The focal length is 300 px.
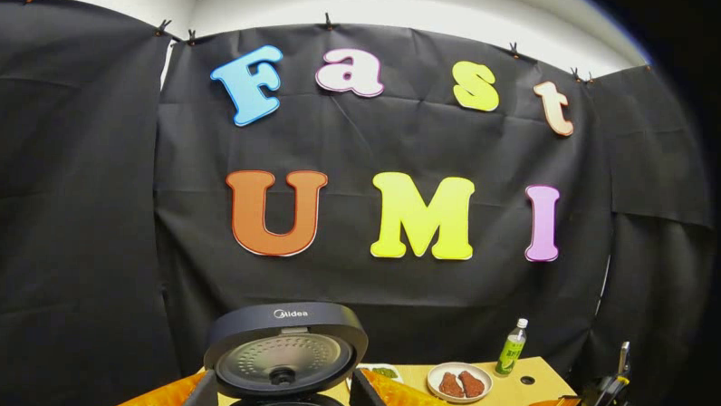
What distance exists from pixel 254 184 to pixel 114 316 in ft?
2.17

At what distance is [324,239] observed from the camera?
878 millimetres

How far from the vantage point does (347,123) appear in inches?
35.67

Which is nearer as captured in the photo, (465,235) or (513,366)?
(513,366)

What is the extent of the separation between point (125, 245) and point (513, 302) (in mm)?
1272

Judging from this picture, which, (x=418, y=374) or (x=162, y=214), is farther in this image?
(x=162, y=214)

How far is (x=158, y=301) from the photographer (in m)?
0.75

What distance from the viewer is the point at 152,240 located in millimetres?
763

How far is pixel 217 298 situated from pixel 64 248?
538mm

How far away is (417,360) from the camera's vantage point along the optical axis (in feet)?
2.70

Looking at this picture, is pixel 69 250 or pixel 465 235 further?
pixel 465 235

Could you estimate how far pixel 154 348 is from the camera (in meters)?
0.68

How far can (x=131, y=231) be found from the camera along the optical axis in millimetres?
681

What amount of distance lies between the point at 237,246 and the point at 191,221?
18.8 centimetres

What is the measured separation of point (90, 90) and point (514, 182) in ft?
4.41

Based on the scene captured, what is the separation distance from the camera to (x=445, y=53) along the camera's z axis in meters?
0.93

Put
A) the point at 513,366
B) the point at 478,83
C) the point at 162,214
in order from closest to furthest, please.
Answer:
1. the point at 513,366
2. the point at 162,214
3. the point at 478,83

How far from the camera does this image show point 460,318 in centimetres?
83.8

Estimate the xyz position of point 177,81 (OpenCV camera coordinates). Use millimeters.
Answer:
(-636, -567, 843)

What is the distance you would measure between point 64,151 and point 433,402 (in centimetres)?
91.4

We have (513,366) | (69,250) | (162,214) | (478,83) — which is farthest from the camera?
(478,83)

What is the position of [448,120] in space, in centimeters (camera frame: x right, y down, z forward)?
(30.2, -31.6, 90.4)

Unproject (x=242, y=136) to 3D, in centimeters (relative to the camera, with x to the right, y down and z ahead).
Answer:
(-38.2, -27.0, 89.8)
